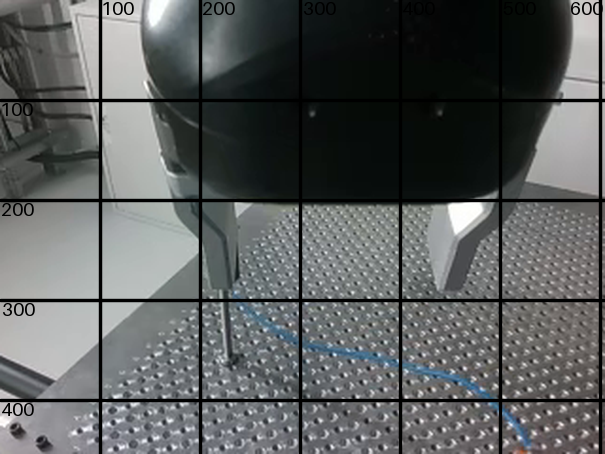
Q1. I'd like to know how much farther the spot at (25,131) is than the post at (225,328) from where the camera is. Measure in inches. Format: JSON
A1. {"result_in": 66.2}

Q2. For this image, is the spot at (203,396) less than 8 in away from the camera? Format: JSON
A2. {"result": false}

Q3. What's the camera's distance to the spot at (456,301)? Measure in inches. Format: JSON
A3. {"result_in": 25.5}

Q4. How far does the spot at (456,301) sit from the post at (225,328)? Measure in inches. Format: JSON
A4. {"result_in": 10.6}

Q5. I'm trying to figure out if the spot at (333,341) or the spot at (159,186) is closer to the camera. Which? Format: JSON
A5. {"result": "spot at (333,341)"}

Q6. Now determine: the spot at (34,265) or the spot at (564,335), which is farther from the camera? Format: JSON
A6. {"result": "spot at (34,265)"}

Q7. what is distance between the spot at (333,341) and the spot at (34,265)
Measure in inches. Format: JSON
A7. {"result_in": 60.3}

